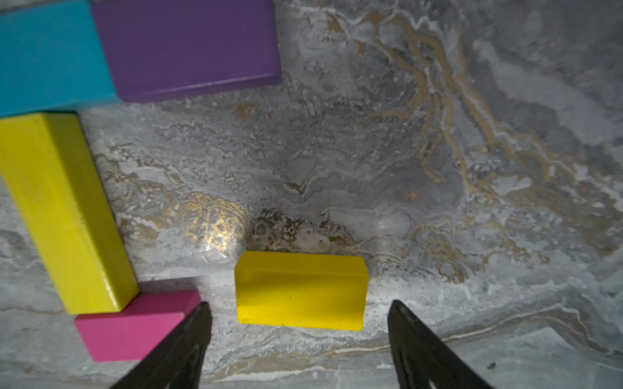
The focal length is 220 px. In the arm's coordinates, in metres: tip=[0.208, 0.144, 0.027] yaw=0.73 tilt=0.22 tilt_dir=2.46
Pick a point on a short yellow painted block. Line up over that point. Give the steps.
Short yellow painted block: pixel (299, 289)
Where the gripper would land: (304, 302)
Gap right in the picture ≈ -0.002 m
Gap up in the picture ≈ 0.006 m
Picture right, in the arm's axes = (cos(yaw), sin(yaw)) = (cos(0.73), sin(0.73)) = (0.745, 0.667)
Picture up, in the arm's axes = (-sin(yaw), cos(yaw)) = (-0.667, 0.745)
Move = gap right × picture right + gap up × picture up = -0.002 × (0.745, 0.667) + 0.006 × (-0.667, 0.745) = (-0.005, 0.003) m
Target = tip + move = (0.208, 0.144) + (-0.005, 0.003) = (0.203, 0.147) m
Distance to move = √((-0.005)² + 0.003²) = 0.006 m
Lined up to begin with (within 0.02 m)? 0.006 < 0.02, so yes
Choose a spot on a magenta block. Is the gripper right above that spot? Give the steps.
Magenta block: pixel (134, 327)
Where the gripper would land: (304, 302)
Gap right in the picture ≈ -0.086 m
Gap up in the picture ≈ -0.018 m
Picture right, in the arm's axes = (cos(yaw), sin(yaw)) = (cos(0.73), sin(0.73)) = (0.745, 0.667)
Picture up, in the arm's axes = (-sin(yaw), cos(yaw)) = (-0.667, 0.745)
Move = gap right × picture right + gap up × picture up = -0.086 × (0.745, 0.667) + (-0.018) × (-0.667, 0.745) = (-0.052, -0.071) m
Target = tip + move = (0.208, 0.144) + (-0.052, -0.071) = (0.156, 0.073) m
Distance to move = √((-0.052)² + (-0.071)²) = 0.088 m
Lined up (within 0.02 m)? 0.088 ≥ 0.02, so no
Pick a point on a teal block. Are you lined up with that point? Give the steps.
Teal block: pixel (50, 57)
Where the gripper would land: (304, 302)
Gap right in the picture ≈ -0.095 m
Gap up in the picture ≈ 0.097 m
Picture right, in the arm's axes = (cos(yaw), sin(yaw)) = (cos(0.73), sin(0.73)) = (0.745, 0.667)
Picture up, in the arm's axes = (-sin(yaw), cos(yaw)) = (-0.667, 0.745)
Move = gap right × picture right + gap up × picture up = -0.095 × (0.745, 0.667) + 0.097 × (-0.667, 0.745) = (-0.135, 0.009) m
Target = tip + move = (0.208, 0.144) + (-0.135, 0.009) = (0.073, 0.153) m
Distance to move = √((-0.135)² + 0.009²) = 0.135 m
Lined up (within 0.02 m)? 0.135 ≥ 0.02, so no
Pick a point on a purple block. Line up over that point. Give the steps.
Purple block: pixel (188, 46)
Where the gripper would land: (304, 302)
Gap right in the picture ≈ -0.042 m
Gap up in the picture ≈ 0.099 m
Picture right, in the arm's axes = (cos(yaw), sin(yaw)) = (cos(0.73), sin(0.73)) = (0.745, 0.667)
Picture up, in the arm's axes = (-sin(yaw), cos(yaw)) = (-0.667, 0.745)
Move = gap right × picture right + gap up × picture up = -0.042 × (0.745, 0.667) + 0.099 × (-0.667, 0.745) = (-0.097, 0.046) m
Target = tip + move = (0.208, 0.144) + (-0.097, 0.046) = (0.111, 0.190) m
Distance to move = √((-0.097)² + 0.046²) = 0.107 m
Lined up to begin with (within 0.02 m)? 0.107 ≥ 0.02, so no
